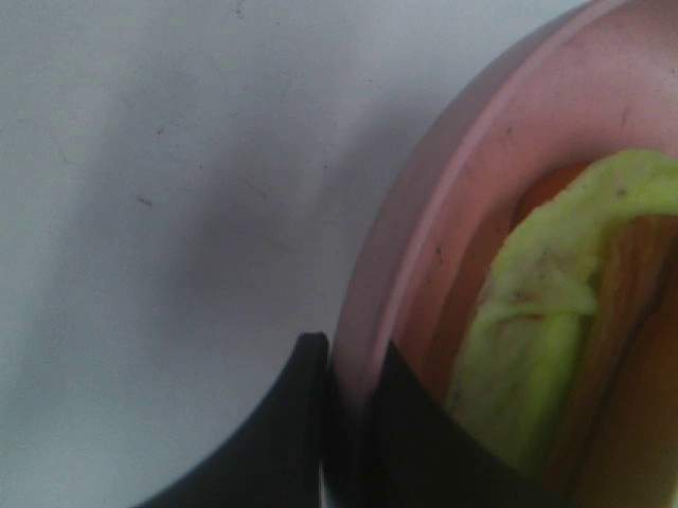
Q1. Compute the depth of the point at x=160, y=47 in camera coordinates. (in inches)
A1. About 7.5 in.

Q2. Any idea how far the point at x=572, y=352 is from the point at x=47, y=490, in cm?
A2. Around 17.4 cm, point to point.

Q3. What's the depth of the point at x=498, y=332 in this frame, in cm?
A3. The depth is 12.5 cm.

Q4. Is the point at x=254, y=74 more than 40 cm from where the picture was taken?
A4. no

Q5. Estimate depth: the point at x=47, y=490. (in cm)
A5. Estimated at 18.1 cm.

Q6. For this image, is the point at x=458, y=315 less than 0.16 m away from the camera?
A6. yes

